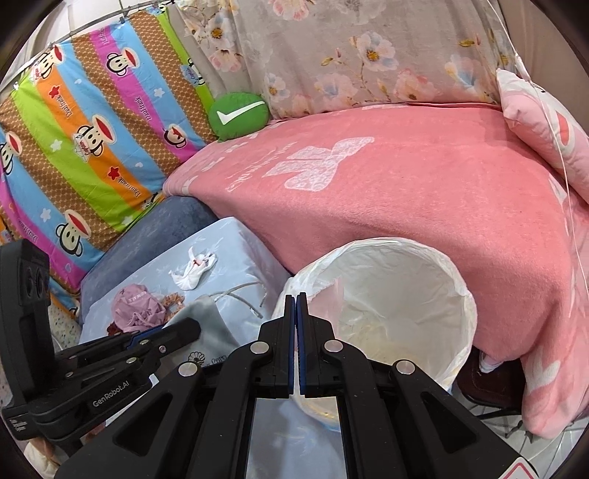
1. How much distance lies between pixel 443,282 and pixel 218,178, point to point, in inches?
27.5in.
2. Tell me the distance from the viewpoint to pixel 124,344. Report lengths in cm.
12.8cm.
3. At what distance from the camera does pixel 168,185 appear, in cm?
101.8cm.
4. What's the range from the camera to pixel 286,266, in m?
0.599m.
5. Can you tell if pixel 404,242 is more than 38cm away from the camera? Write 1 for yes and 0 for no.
0
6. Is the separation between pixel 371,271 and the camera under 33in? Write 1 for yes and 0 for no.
1
